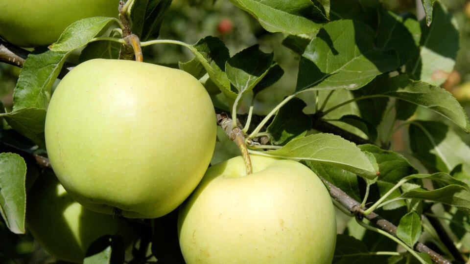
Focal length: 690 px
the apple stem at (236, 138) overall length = 3.3cm
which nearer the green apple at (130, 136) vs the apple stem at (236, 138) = The green apple
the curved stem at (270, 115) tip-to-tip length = 3.3cm
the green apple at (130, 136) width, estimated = 7.3cm
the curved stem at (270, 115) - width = 0.2cm
